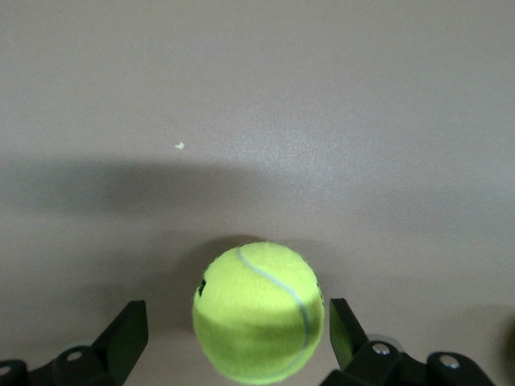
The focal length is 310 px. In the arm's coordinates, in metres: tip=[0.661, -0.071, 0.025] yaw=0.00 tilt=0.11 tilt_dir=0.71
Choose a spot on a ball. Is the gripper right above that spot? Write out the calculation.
Ball: at (259, 311)
Going straight down, the gripper lands at: (238, 307)
Error right in the image ~ 0.008 m
Error up in the image ~ 0.012 m
Image right, in the arm's axes = (cos(yaw), sin(yaw)) = (cos(0.00), sin(0.00)) = (1.000, 0.000)
Image up, in the arm's axes = (-sin(yaw), cos(yaw)) = (0.000, 1.000)
Move = error right * image right + error up * image up = 0.008 * (1.000, 0.000) + 0.012 * (0.000, 1.000) = (0.008, 0.012) m
Target = tip + move = (0.661, -0.071) + (0.008, 0.012) = (0.669, -0.059) m
Length of the move = sqrt(0.008**2 + 0.012**2) = 0.014 m
Lined up (within 0.02 m)? 0.014 < 0.02, so yes
